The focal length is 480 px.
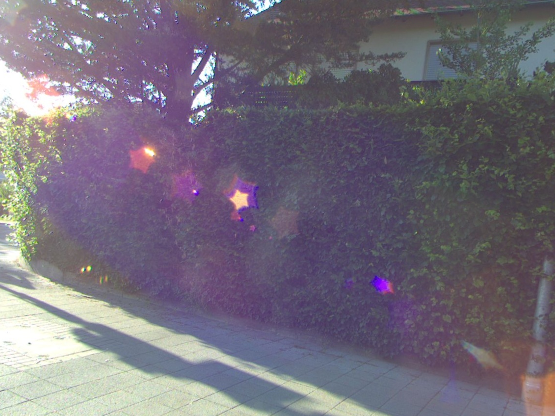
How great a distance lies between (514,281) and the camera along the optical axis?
15.7 ft

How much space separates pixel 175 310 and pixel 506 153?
473 cm

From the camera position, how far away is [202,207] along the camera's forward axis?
6.77 metres

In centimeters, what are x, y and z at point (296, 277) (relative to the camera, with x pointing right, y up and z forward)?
(25, -86, 617)

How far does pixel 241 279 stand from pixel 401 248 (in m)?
2.25

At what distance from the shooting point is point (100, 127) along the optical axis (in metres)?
7.82

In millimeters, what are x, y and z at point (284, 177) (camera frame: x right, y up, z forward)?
(93, 359, 6172)

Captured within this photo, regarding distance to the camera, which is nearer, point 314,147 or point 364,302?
point 364,302

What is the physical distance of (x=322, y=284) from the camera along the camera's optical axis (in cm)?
590

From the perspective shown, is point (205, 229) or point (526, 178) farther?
point (205, 229)

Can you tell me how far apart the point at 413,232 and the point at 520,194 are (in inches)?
44.6

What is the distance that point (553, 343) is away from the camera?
4.57 m

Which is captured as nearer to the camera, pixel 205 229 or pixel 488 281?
pixel 488 281

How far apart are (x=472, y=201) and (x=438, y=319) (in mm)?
1267

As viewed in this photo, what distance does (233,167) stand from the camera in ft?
21.3

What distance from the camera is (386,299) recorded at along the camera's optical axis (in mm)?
5460

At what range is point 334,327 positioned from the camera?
585 centimetres

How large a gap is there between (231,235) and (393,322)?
7.94ft

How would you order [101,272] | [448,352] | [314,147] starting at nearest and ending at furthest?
[448,352]
[314,147]
[101,272]

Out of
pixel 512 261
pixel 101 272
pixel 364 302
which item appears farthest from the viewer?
pixel 101 272

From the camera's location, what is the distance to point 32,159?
29.6 feet

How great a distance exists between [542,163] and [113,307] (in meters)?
5.72

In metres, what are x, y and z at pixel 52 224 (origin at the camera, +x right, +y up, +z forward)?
(-3.87, -0.29, 8.43)
